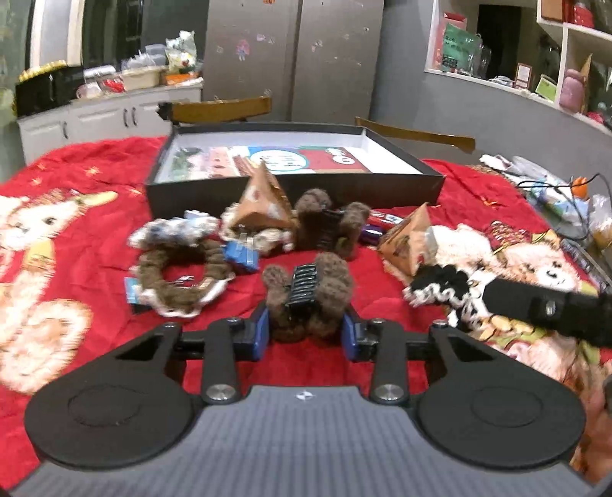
Prompt: Tell me how far into the scene the brown fuzzy clip at pixel 328,226 sits, measured from the camera. In inches, please. No need to be exact. Leave out the unit.
Response: 8

Prompt: Which one's further back, the paper pyramid at pixel 260,202 or the box at pixel 294,183?
Response: box

Prompt: camera to the scrunchie at pixel 179,278 distance pls
In inches, please. No need to be exact. Leave out the unit.
Response: 7

Prompt: Depth estimate for the spot at 437,129, please. In inches, please. No need to be exact. Leave out the unit.
Response: 45

